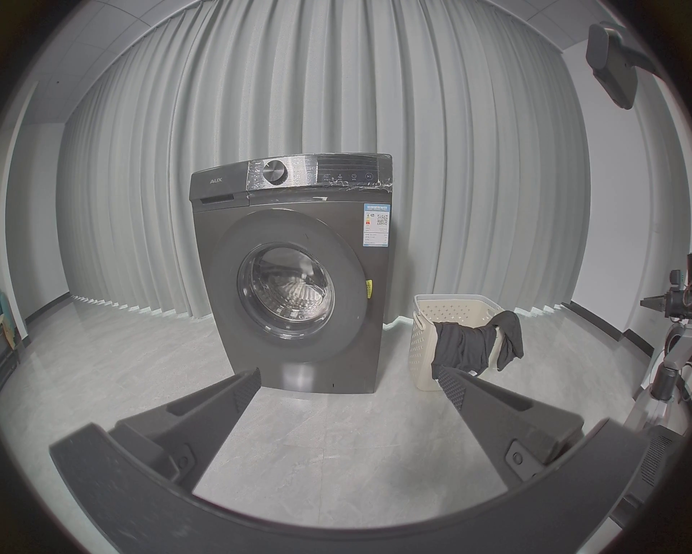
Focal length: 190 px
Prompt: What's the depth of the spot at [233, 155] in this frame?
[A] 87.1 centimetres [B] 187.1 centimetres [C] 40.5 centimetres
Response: A

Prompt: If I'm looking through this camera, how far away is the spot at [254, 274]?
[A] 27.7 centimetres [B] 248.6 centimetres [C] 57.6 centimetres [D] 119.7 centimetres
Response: C

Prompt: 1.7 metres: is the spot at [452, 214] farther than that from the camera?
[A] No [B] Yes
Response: A

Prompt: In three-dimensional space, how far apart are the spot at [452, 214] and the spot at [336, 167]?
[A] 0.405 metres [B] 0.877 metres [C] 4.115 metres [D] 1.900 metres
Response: B

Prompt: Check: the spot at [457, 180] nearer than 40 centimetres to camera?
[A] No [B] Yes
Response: A

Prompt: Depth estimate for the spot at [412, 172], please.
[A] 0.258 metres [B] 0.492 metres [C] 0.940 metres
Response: C

